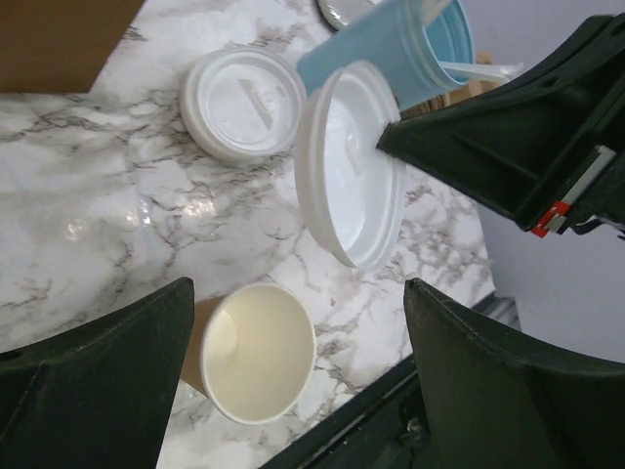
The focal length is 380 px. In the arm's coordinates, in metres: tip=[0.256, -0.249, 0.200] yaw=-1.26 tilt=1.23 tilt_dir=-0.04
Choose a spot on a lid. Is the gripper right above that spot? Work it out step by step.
Lid: at (350, 186)
Where the gripper would land: (133, 304)
Offset right in the picture: about 0.040 m
Offset up in the picture: about 0.053 m
Picture right, in the arm's axes = (cos(yaw), sin(yaw)) = (cos(-1.26), sin(-1.26)) = (0.306, -0.952)
Picture up, in the arm's axes = (-sin(yaw), cos(yaw)) = (0.952, 0.306)
Move = offset right * picture right + offset up * picture up = 0.040 * (0.306, -0.952) + 0.053 * (0.952, 0.306) = (0.063, -0.022) m
Target = tip + move = (0.256, -0.249) + (0.063, -0.022) = (0.319, -0.271) m
Length of the move = sqrt(0.063^2 + (-0.022)^2) = 0.067 m
Lined up (within 0.02 m)? 0.067 >= 0.02, so no
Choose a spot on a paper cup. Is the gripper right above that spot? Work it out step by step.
Paper cup: at (250, 352)
Where the gripper would land: (133, 304)
Offset right in the picture: about 0.087 m
Offset up in the picture: about -0.037 m
Picture right, in the arm's axes = (cos(yaw), sin(yaw)) = (cos(-1.26), sin(-1.26)) = (0.306, -0.952)
Picture up, in the arm's axes = (-sin(yaw), cos(yaw)) = (0.952, 0.306)
Move = offset right * picture right + offset up * picture up = 0.087 * (0.306, -0.952) + (-0.037) * (0.952, 0.306) = (-0.009, -0.094) m
Target = tip + move = (0.256, -0.249) + (-0.009, -0.094) = (0.247, -0.343) m
Length of the move = sqrt((-0.009)^2 + (-0.094)^2) = 0.094 m
Lined up (within 0.02 m)? 0.094 >= 0.02, so no
